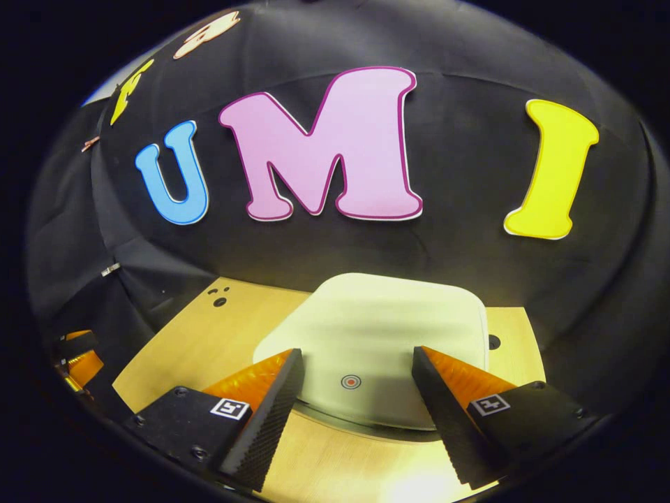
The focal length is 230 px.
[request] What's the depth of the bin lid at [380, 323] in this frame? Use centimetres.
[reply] 19.2 centimetres
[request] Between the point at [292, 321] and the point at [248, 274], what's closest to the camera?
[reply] the point at [292, 321]
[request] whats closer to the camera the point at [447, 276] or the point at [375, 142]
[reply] the point at [375, 142]
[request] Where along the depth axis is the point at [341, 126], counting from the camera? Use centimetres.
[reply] 28.6 centimetres
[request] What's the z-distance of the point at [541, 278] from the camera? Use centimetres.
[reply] 33.7 centimetres
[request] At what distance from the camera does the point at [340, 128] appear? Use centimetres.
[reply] 28.7 centimetres
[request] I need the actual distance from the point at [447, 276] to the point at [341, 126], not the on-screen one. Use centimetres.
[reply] 38.5 centimetres
